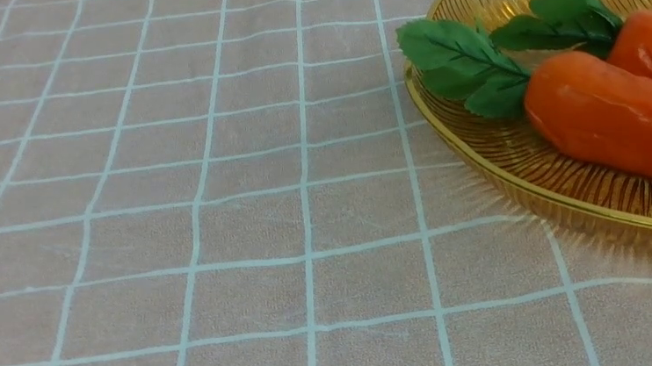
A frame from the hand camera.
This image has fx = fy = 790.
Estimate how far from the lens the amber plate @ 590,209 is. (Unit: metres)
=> 0.283
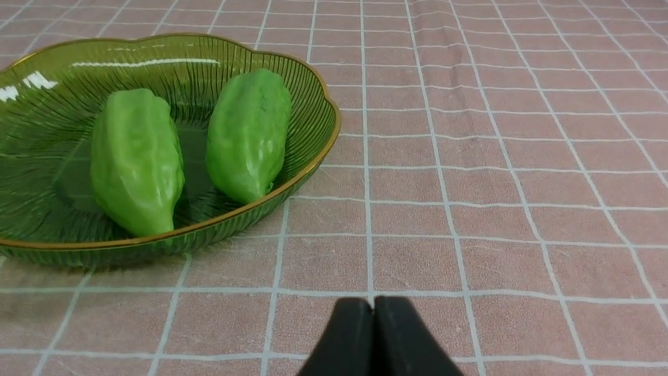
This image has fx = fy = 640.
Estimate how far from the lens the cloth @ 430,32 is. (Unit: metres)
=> 0.622
